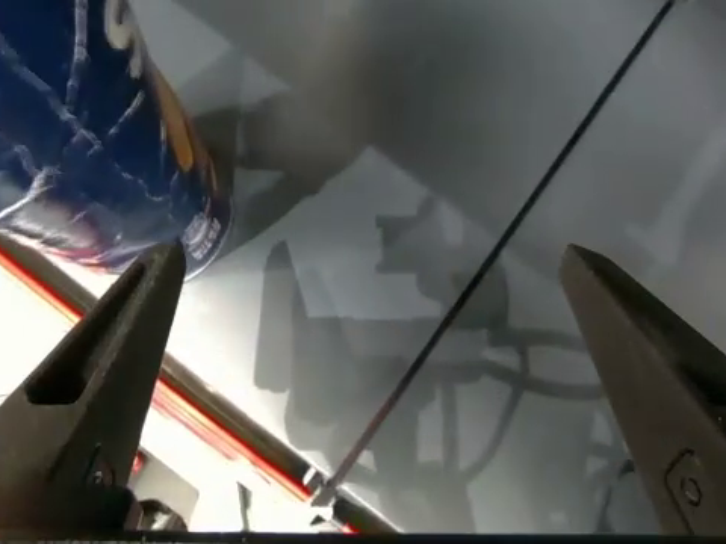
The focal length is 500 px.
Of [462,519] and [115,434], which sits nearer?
[115,434]

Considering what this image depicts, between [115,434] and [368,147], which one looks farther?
[368,147]

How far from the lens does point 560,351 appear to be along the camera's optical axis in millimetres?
216

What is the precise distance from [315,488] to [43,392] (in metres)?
0.14

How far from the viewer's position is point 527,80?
0.760ft

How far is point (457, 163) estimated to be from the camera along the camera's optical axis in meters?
0.22

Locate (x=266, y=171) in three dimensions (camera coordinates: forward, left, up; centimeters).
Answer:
(21.9, 4.3, 4.5)

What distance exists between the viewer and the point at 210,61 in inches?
8.87

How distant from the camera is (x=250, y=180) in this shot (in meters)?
0.22

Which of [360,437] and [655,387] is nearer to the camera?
[655,387]

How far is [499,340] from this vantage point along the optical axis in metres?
0.21

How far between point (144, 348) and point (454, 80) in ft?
0.62

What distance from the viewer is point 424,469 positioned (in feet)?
0.65

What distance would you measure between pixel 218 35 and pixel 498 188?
0.15 metres

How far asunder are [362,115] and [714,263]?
172 mm

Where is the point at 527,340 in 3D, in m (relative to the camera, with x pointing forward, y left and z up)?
(0.215, -0.070, -0.030)

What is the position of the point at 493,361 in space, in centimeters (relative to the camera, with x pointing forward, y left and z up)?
(21.2, -5.5, -3.8)

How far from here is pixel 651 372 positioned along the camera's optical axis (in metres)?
0.09

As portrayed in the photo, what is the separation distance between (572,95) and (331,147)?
0.375ft

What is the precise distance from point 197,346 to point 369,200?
9.7cm

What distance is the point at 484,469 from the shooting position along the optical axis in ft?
0.66
